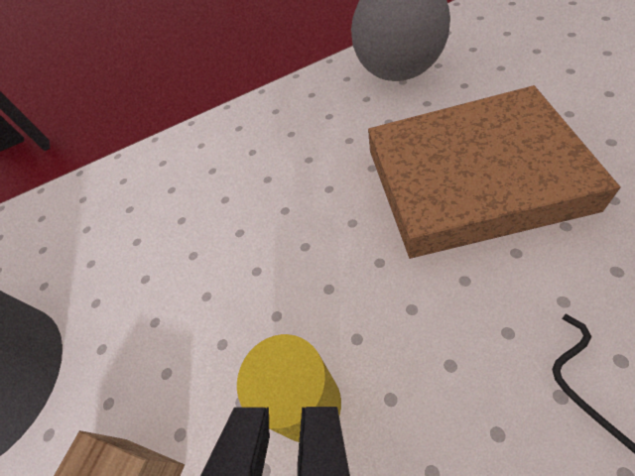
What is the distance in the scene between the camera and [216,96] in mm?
1932

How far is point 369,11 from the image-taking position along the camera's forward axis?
0.800ft

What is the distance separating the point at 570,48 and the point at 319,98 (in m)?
0.182

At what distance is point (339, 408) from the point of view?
0.168 m

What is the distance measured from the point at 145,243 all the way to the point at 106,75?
2.478m

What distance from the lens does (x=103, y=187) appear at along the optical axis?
28.2 centimetres

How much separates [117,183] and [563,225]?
0.946 ft

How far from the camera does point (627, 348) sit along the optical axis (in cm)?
16.5

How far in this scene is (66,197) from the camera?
283 mm

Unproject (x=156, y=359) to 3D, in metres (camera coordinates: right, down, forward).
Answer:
(-0.084, 0.063, 0.200)

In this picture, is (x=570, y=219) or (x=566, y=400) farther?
(x=570, y=219)

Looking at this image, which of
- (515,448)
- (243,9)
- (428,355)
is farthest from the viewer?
(243,9)

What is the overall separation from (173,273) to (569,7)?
0.355 m

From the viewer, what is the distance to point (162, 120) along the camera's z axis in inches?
74.93

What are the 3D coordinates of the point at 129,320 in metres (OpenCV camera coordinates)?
(-0.106, 0.047, 0.216)

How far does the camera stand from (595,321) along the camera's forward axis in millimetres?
173

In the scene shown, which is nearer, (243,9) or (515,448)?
(515,448)
